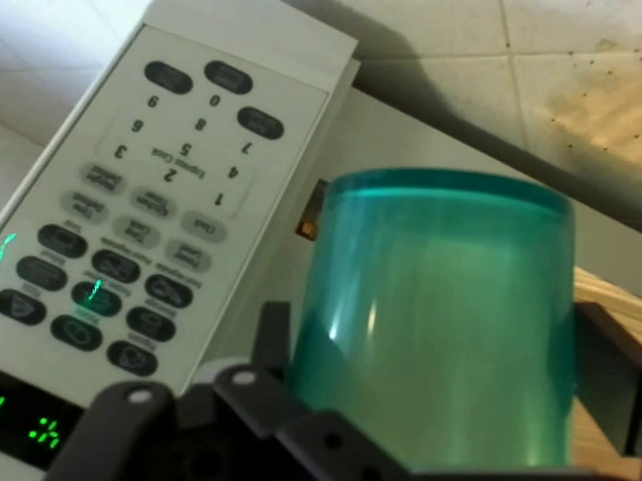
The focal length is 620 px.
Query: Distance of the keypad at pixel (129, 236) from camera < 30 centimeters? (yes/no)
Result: Yes
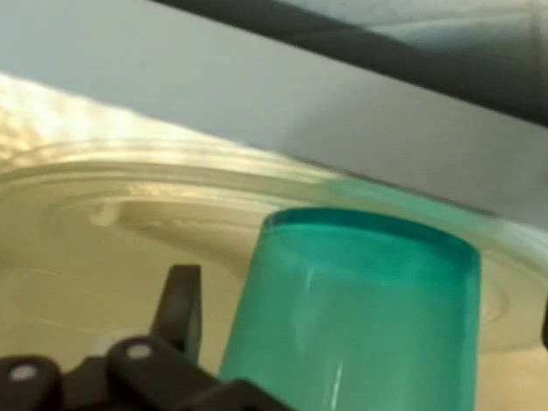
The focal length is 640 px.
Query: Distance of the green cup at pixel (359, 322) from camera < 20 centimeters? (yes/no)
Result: Yes
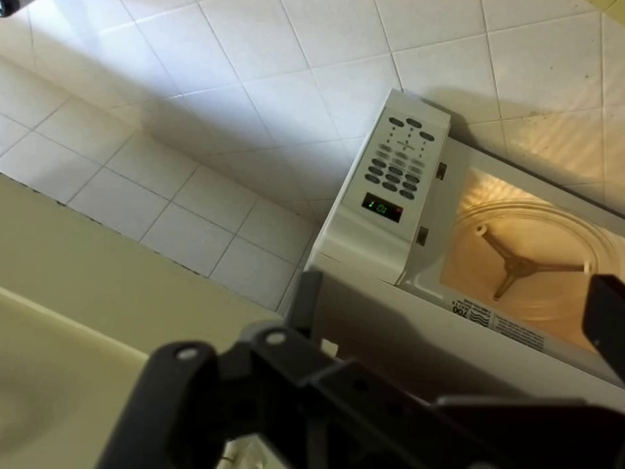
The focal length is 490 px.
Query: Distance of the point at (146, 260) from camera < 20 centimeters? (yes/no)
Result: No
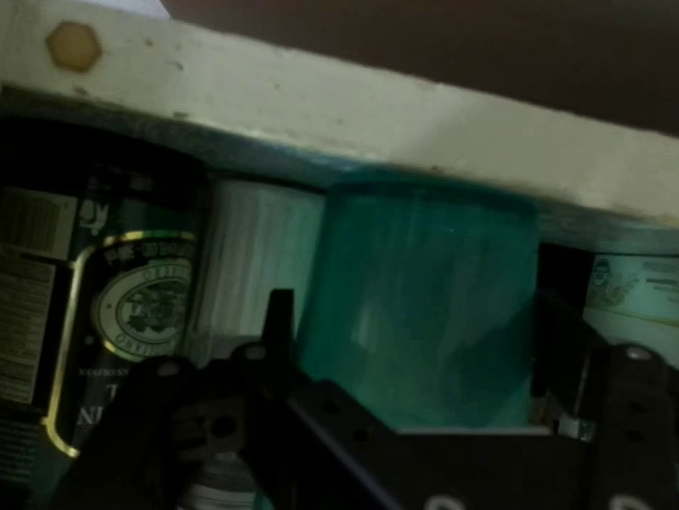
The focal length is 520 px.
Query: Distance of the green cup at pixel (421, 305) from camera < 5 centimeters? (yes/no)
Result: No
